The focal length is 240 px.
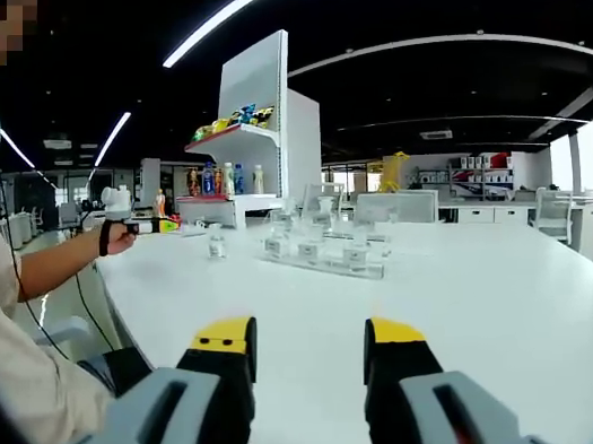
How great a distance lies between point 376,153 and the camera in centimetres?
506.9

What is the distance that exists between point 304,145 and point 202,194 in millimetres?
2566

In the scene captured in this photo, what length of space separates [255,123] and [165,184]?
535.3 centimetres

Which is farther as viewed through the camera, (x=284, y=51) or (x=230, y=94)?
(x=230, y=94)

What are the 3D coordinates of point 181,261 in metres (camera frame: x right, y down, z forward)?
(-0.311, 0.110, 0.583)

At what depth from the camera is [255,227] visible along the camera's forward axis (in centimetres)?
120.6

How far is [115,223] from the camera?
0.43 meters

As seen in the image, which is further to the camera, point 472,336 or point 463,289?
point 463,289

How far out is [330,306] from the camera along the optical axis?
1.107ft

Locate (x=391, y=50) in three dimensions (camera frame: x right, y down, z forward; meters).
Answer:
(1.220, -2.241, 2.335)

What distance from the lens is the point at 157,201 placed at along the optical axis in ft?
4.33

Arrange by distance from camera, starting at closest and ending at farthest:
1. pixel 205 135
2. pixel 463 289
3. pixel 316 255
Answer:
pixel 463 289
pixel 316 255
pixel 205 135

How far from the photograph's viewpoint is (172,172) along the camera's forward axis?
221.85 inches

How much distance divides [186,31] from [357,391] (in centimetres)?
310.5

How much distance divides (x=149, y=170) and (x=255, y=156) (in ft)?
18.45

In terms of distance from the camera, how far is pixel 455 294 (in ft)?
1.01

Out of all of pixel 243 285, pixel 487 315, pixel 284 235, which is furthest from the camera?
pixel 284 235

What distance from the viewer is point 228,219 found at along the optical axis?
1.19m

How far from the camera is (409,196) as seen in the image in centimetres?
119.2

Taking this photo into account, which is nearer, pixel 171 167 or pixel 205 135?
pixel 205 135

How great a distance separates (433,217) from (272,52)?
146.2cm

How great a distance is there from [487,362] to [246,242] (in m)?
0.79

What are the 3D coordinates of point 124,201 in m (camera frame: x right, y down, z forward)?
(-0.395, -0.039, 0.441)
